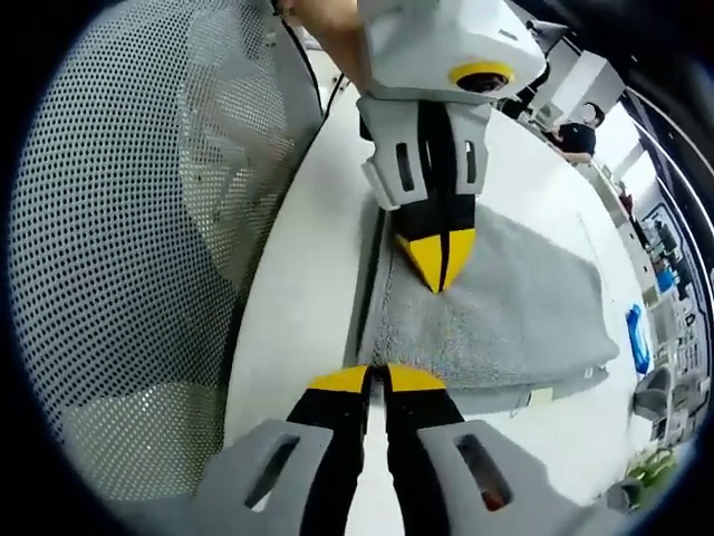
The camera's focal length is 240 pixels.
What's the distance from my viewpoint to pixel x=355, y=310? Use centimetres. About 14.8 centimetres
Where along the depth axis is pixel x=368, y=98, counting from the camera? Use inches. About 3.9 inches
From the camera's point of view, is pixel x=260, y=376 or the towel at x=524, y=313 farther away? The towel at x=524, y=313
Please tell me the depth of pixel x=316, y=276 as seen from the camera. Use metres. About 0.152 metres
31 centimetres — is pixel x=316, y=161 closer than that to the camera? Yes
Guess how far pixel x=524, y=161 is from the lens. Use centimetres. About 40.3 centimetres
